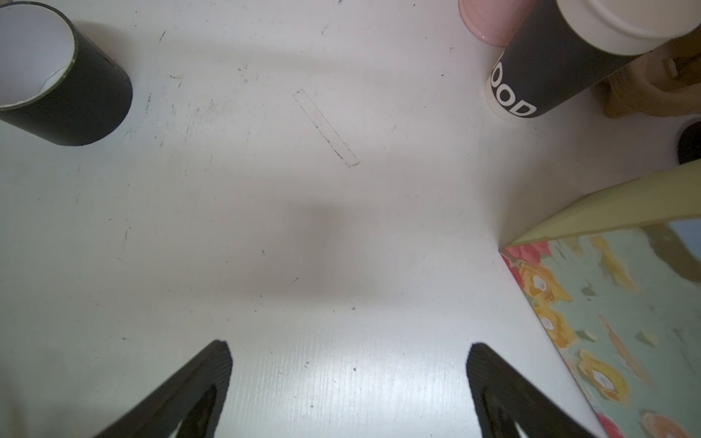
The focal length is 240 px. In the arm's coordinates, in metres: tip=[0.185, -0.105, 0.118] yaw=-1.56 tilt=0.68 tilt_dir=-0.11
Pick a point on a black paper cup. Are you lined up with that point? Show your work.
Black paper cup: at (64, 87)
Spot straight below the gripper: (333, 314)
Offset right in the image ≈ -0.199 m
Offset up in the image ≈ 0.156 m
Image right, in the arm's axes = (cos(yaw), sin(yaw)) = (cos(-1.56), sin(-1.56)) = (0.011, -1.000)
Image up, in the arm's axes = (-sin(yaw), cos(yaw)) = (1.000, 0.011)
Move = offset right × image right + offset up × image up = -0.199 × (0.011, -1.000) + 0.156 × (1.000, 0.011) = (0.154, 0.201) m
Goal = tip + move = (0.185, -0.105) + (0.154, 0.201) = (0.339, 0.096) m
Length of the move = √(0.154² + 0.201²) = 0.253 m
Lined up (within 0.02 m)? 0.253 ≥ 0.02, so no
